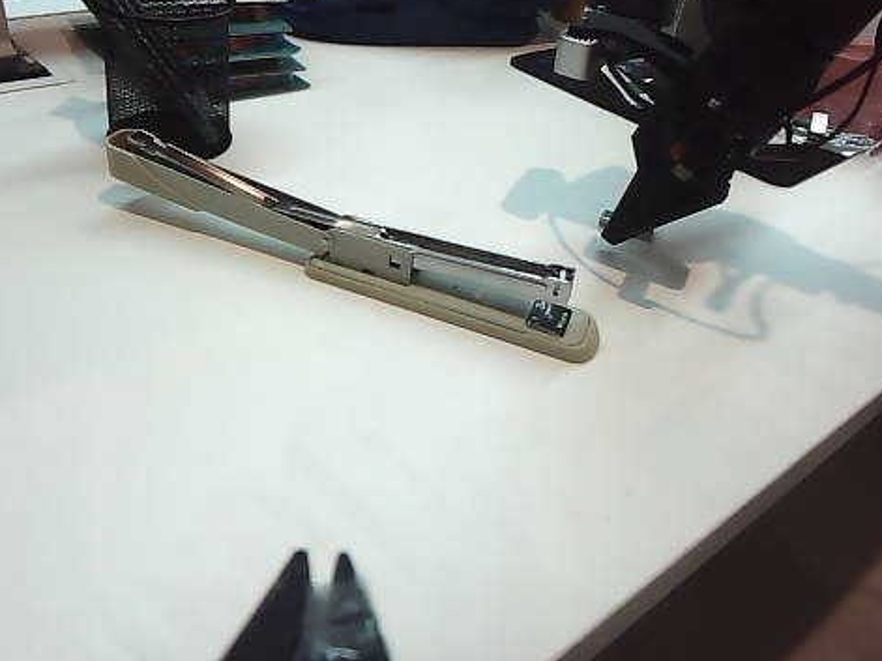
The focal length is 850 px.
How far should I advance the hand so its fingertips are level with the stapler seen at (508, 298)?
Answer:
31.1 centimeters
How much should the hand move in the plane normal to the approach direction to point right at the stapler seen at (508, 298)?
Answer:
6.2 centimeters right; 16.2 centimeters down
